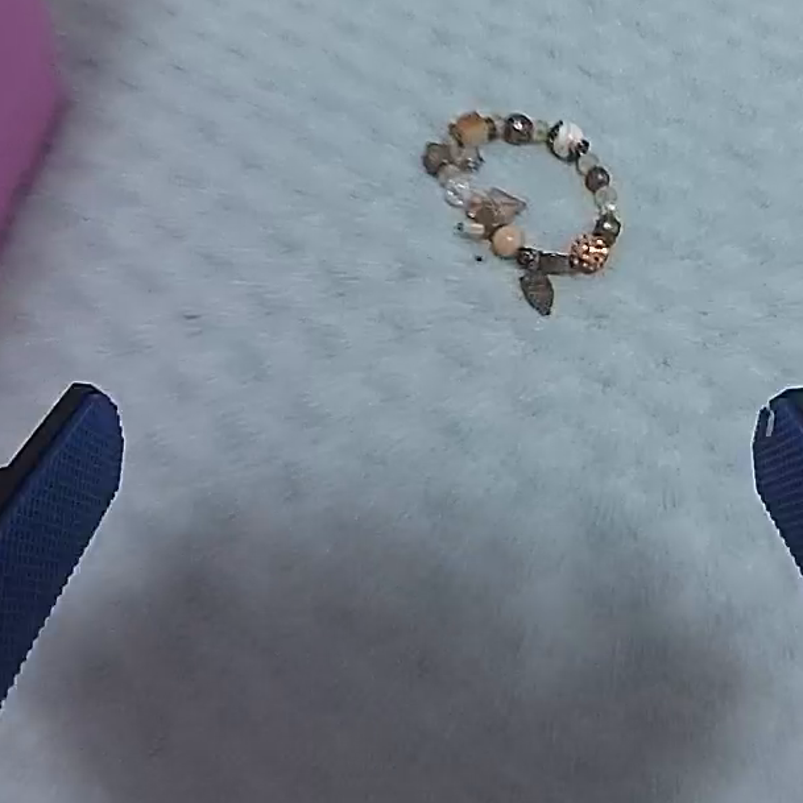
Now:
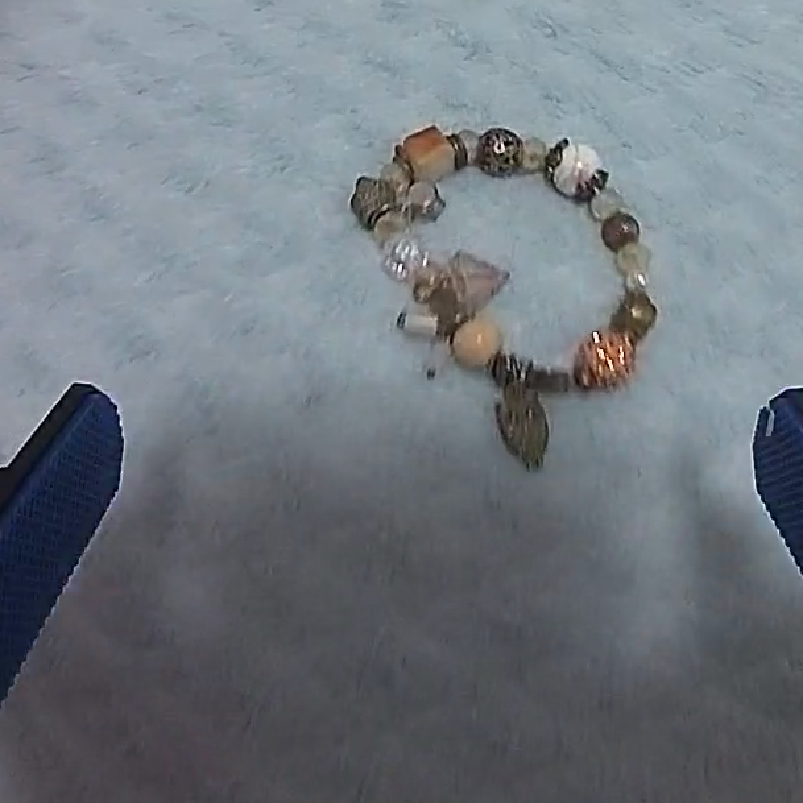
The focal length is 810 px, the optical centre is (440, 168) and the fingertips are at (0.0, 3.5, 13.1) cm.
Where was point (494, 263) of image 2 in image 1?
[516, 197]
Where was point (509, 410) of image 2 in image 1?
[528, 281]
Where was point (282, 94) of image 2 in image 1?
[370, 91]
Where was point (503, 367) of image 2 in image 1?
[524, 254]
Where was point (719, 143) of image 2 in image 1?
[664, 127]
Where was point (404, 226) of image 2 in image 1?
[457, 173]
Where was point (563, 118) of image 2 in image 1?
[559, 108]
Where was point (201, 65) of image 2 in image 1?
[310, 70]
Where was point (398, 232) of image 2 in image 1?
[454, 177]
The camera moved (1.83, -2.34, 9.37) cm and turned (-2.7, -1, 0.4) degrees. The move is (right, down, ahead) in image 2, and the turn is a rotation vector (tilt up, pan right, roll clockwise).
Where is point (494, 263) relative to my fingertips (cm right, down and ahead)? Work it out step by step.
In image 1: (516, 197)
Lens distortion: small
Without the rotation = (516, 197) rotated by (2.7, 1, -0.4) degrees = (530, 158)
Parallax in y = 158 - 263 = -105 px
Pixels from centre = 158 - 168 = -10 px
Depth = (focal length * move down - pixels from centre * move ahead) / parallax = (810 * (-2.34) - (-10) * 9.37) / (-105) = (-1895.4 - (-93.7)) / (-105) = -1801.7 / (-105) = 17.2 cm
Right of the camera = (x - centre x) * depth / focal length = (494 - 440) * 17.2 / 810 = 1.1 cm
Down from the camera = (y - centre y) * depth / focal length = (263 - 168) * 17.2 / 810 = 2.0 cm
From the fingertips = (right, down, depth) - fingertips = (1.1, 2.0, 17.2) - (0.0, 3.5, 13.1) = (1.1, -1.5, 4.1) cm
Would closing now pinch that exact spot? no
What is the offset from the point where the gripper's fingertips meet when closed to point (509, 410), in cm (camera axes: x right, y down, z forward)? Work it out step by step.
In image 1: (528, 281)
Lens distortion: small
Without the rotation = (528, 281) rotated by (2.7, 1, -0.4) degrees = (542, 242)
Parallax in y = 242 - 410 = -168 px
Pixels from centre = 242 - 168 = 74 px
Depth = (focal length * move down - pixels from centre * move ahead) / parallax = (810 * (-2.34) - 74 * 9.37) / (-168) = (-1895.4 - 693.38) / (-168) = -2588.78 / (-168) = 15.4 cm
Right of the camera: about 1.4 cm
Down from the camera: about 4.8 cm
From the fingertips = (right, down, depth) - fingertips = (1.4, 4.8, 15.4) - (0.0, 3.5, 13.1) = (1.4, 1.3, 2.3) cm
Would closing now pinch that exact spot? no
